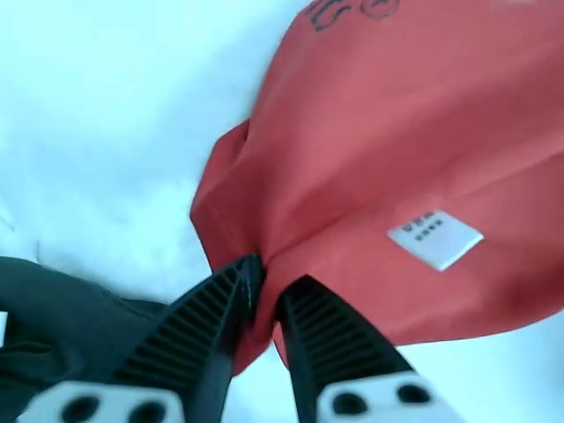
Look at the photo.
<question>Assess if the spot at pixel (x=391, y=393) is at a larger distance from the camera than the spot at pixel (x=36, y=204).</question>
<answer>No.</answer>
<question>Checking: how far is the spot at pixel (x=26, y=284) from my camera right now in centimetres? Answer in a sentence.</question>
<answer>The distance between the lens and the spot at pixel (x=26, y=284) is 17.3 cm.</answer>
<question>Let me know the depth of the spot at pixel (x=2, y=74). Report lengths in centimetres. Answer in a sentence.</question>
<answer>The spot at pixel (x=2, y=74) has a depth from the camera of 16.5 cm.</answer>
